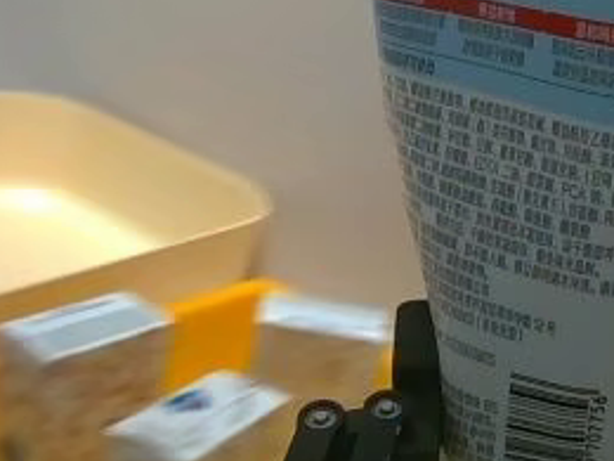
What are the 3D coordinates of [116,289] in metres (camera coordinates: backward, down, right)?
(-0.522, 0.030, -0.098)

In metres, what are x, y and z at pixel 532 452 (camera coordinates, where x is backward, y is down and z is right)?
(-0.150, 0.036, 0.037)

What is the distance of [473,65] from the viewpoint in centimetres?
13.2

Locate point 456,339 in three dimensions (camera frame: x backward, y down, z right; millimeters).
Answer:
(-150, 18, 24)

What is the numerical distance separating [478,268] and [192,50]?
55.8 centimetres

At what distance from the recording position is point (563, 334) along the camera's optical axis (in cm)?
13.9

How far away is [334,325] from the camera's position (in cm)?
43.8

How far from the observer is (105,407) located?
401mm

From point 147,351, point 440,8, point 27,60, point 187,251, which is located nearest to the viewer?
point 440,8

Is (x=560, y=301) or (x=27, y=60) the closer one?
(x=560, y=301)

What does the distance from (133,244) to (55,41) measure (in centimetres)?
18.7

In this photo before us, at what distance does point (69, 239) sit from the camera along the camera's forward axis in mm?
702

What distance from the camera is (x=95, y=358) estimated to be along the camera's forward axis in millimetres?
385

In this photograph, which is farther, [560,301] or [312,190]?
[312,190]

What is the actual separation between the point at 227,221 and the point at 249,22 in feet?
0.448

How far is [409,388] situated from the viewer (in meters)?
0.160

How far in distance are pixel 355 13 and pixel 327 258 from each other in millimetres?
163

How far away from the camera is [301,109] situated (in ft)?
2.034

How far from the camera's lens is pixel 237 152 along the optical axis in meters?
0.663

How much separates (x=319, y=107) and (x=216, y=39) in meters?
0.101

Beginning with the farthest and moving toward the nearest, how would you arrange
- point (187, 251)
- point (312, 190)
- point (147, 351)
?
point (312, 190) → point (187, 251) → point (147, 351)

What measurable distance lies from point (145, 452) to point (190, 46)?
400mm
